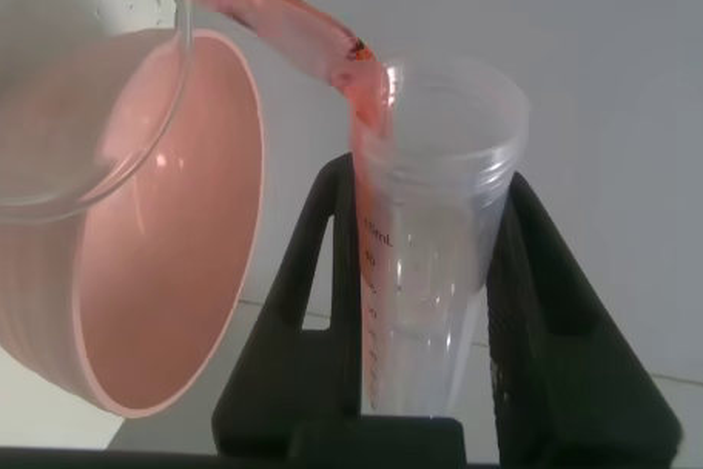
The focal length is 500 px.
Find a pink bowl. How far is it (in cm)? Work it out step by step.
Pixel: (100, 289)
Opposite edges: (11, 353), (262, 155)
Apparent size = sqrt((262 - 11)^2 + (353 - 155)^2) = 320 px
Actual size: about 13.9 cm
Depth = focal length * actual size / apparent size = 500 * 13.9 / 320 = 21.7 cm
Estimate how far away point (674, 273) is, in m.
0.34
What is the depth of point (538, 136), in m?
0.30
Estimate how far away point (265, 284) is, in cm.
39.6
